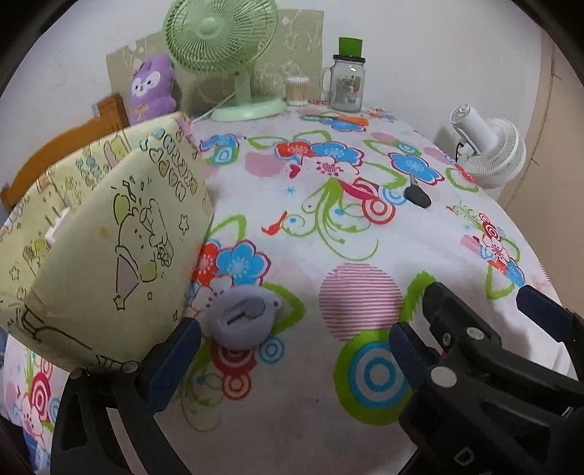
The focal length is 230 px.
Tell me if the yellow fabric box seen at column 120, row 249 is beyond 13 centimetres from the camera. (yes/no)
No.
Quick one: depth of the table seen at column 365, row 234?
17.3 centimetres.
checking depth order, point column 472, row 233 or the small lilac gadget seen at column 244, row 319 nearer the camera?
The small lilac gadget seen at column 244, row 319.
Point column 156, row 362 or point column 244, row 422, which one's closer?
Point column 156, row 362.
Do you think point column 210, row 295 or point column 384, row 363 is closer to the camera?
Point column 384, row 363.
